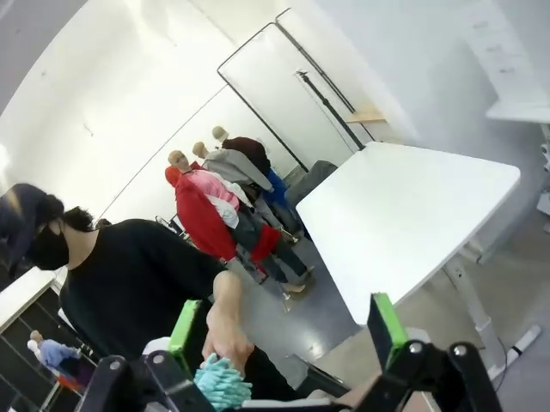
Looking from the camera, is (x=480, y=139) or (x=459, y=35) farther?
(x=480, y=139)

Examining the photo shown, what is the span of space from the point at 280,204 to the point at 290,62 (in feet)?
5.486

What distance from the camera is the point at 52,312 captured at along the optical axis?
630.4 centimetres

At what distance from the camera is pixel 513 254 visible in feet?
4.269

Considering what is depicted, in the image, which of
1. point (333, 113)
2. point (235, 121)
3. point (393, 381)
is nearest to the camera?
point (393, 381)

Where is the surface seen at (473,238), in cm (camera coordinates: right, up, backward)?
(115.7, -13.3, -153.3)

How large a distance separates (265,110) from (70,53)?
328.9 cm

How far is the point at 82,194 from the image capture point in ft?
15.024

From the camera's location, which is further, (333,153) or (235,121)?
(235,121)

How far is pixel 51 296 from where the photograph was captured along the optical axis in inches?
255.82

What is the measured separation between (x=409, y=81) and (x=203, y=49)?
3631 millimetres

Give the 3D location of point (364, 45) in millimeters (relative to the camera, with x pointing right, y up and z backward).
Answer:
(391, 736, -1162)

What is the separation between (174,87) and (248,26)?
4.607ft

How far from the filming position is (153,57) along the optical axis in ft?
12.690

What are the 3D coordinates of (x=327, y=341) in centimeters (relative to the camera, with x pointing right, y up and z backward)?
(35.5, -84.2, -192.9)

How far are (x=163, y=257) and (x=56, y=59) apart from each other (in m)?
4.912

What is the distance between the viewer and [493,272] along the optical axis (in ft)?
4.387

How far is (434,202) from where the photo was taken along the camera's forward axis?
822 mm

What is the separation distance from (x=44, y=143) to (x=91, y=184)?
3.819 ft

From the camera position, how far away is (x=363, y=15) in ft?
3.639

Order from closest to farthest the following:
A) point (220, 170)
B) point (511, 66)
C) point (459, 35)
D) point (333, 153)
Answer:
point (511, 66)
point (459, 35)
point (220, 170)
point (333, 153)

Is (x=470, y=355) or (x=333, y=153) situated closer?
(x=470, y=355)

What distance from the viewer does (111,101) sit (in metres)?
4.048
